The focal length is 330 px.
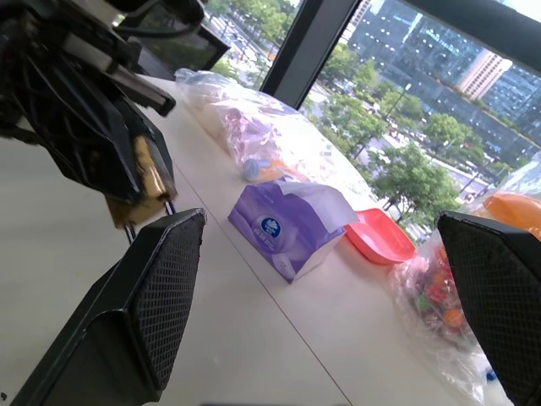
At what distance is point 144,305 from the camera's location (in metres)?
0.062

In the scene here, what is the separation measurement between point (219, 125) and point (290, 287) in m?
0.289

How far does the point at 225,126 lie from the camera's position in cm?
52.3

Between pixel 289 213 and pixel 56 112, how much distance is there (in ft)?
0.881

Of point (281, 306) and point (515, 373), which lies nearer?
point (515, 373)

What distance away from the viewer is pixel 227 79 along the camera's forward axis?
0.663 meters

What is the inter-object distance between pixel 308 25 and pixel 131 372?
993mm

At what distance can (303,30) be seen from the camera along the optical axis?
0.908 meters

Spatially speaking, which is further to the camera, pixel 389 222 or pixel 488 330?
pixel 389 222

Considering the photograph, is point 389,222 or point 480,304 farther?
point 389,222

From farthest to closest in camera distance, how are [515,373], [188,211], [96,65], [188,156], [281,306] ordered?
1. [188,156]
2. [281,306]
3. [96,65]
4. [188,211]
5. [515,373]

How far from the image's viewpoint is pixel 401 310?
1.416 feet

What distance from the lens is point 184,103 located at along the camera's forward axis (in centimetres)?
61.3

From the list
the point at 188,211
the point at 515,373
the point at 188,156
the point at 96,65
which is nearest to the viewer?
the point at 515,373

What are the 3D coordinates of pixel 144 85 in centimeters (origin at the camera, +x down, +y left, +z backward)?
(-5.9, 6.1, -16.5)

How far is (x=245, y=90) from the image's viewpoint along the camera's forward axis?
64.0 centimetres

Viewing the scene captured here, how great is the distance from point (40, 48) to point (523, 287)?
6.12 inches

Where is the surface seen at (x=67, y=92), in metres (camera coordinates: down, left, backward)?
(-0.036, 0.065, -0.108)

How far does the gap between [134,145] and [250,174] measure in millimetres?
383

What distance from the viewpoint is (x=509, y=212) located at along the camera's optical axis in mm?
361

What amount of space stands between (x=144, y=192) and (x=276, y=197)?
253mm

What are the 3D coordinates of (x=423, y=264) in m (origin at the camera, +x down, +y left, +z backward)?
(0.088, -0.224, -0.474)

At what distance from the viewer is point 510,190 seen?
0.376 m
